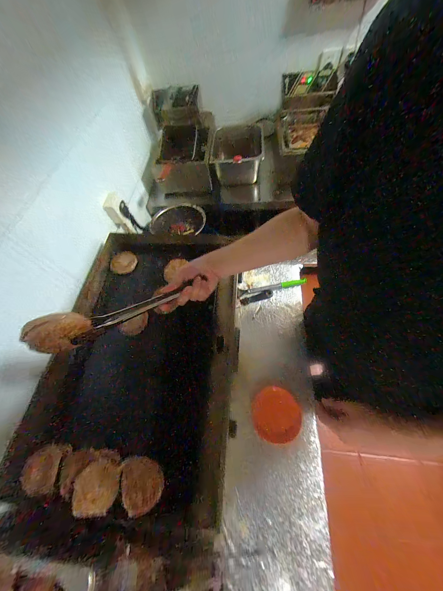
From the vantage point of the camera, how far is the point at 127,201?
971 mm

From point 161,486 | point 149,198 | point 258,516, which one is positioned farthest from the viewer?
point 149,198

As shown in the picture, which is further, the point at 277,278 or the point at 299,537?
the point at 277,278

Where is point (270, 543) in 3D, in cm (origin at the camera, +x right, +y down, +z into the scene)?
(11.8, 59.8, 49.3)

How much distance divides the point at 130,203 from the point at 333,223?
3.026 feet

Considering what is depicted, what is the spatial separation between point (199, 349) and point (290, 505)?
0.458 meters

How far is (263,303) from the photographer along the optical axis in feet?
2.606

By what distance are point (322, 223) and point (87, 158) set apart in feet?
2.609

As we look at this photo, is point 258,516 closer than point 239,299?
Yes

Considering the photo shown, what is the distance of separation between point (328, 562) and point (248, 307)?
66.9 cm

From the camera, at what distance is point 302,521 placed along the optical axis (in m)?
0.504

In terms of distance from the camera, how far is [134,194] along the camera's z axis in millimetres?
953

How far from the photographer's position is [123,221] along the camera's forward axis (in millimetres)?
872

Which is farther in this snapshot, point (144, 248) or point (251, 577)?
point (144, 248)

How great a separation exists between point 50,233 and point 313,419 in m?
1.066

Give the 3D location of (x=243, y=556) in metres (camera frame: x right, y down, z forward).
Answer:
(0.053, 0.629, 0.492)

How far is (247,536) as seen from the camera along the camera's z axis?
0.507 meters

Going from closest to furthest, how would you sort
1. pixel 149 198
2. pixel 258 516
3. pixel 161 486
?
pixel 161 486
pixel 258 516
pixel 149 198

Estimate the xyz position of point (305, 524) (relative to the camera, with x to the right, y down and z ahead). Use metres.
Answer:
(0.207, 0.562, 0.502)

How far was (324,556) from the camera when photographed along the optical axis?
1.564 feet

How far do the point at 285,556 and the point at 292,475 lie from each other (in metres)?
0.152

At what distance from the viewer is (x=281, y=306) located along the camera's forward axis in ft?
2.567

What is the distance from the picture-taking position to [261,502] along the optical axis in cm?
53.6
